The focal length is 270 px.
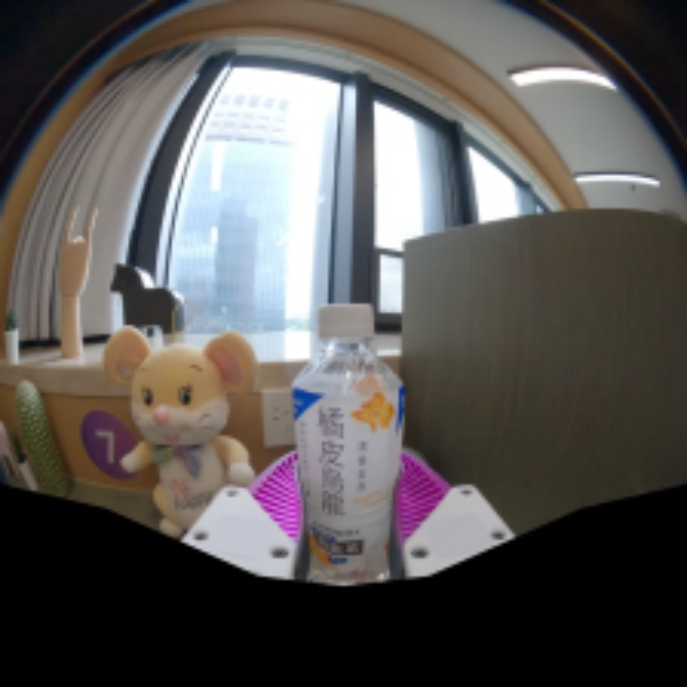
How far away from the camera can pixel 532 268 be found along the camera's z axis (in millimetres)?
227

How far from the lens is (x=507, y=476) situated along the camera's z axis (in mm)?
253

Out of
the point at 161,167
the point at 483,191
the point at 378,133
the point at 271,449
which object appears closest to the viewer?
the point at 271,449

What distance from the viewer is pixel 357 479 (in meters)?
0.099

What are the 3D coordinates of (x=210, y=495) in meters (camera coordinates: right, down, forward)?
(-0.150, 0.171, 0.236)

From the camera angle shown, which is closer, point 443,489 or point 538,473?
point 443,489

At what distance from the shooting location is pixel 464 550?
0.056m

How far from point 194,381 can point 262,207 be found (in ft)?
3.011

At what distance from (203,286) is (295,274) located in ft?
1.206

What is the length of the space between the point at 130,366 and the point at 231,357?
0.129 meters

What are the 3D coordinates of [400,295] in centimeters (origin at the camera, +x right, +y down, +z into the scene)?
(24.3, -20.3, 114.2)

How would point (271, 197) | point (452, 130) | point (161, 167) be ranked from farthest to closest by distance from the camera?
point (452, 130) → point (271, 197) → point (161, 167)

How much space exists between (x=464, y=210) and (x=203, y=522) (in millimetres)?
1635

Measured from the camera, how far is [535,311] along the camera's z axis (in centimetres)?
23.0

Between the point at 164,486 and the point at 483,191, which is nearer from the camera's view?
the point at 164,486

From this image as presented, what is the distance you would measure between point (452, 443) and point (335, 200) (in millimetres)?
1060

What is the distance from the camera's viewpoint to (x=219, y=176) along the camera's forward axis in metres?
0.818

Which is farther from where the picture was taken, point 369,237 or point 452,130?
point 452,130

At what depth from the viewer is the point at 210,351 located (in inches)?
10.26

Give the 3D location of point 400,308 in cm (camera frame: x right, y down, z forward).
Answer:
(24.3, -15.0, 114.7)

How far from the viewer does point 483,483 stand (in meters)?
0.287

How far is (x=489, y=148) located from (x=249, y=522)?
2.437m

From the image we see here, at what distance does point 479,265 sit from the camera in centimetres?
29.3
